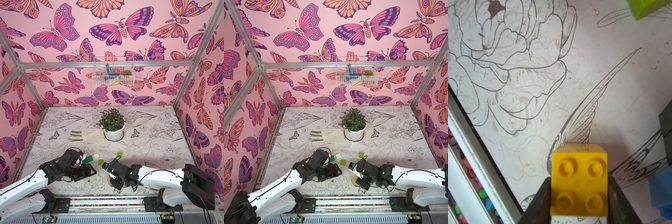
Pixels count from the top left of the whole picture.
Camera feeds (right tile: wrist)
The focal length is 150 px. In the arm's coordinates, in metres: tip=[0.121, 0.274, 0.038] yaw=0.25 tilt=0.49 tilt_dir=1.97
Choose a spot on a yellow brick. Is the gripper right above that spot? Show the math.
Yellow brick: at (578, 166)
Spot straight below the gripper: (580, 185)
Error right in the image ≈ 0.000 m
Error up in the image ≈ 0.016 m
Image right, in the arm's axes = (cos(yaw), sin(yaw)) = (cos(0.25), sin(0.25)) = (0.969, 0.247)
Image up, in the arm's axes = (-sin(yaw), cos(yaw)) = (-0.247, 0.969)
Move = error right * image right + error up * image up = 0.000 * (0.969, 0.247) + 0.016 * (-0.247, 0.969) = (-0.004, 0.016) m
Goal = tip + move = (0.121, 0.274) + (-0.004, 0.016) = (0.117, 0.290) m
Distance to move = sqrt((-0.004)^2 + 0.016^2) = 0.016 m
Lined up (within 0.02 m)? 0.016 < 0.02, so yes
